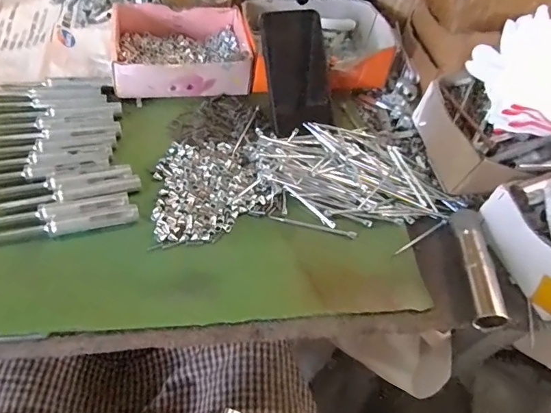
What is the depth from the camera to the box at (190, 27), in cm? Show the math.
Opposite edges: (113, 51), (252, 51)
Physical size parallel to the image plane ~ 18.8 cm
Size in pixels = 252 - 113 = 139 px
Focal length ~ 430 px
Distance from the camera = focal length * physical size / size in pixels = 430 * 18.8 / 139 = 58.2 cm
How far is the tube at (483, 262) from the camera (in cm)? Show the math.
Opposite edges: (461, 209), (493, 329)
Physical size parallel to the image plane ~ 12.3 cm
Size in pixels = sqrt((493 - 461)**2 + (329 - 209)**2) = 124 px
Distance from the camera = focal length * physical size / size in pixels = 430 * 12.3 / 124 = 42.7 cm
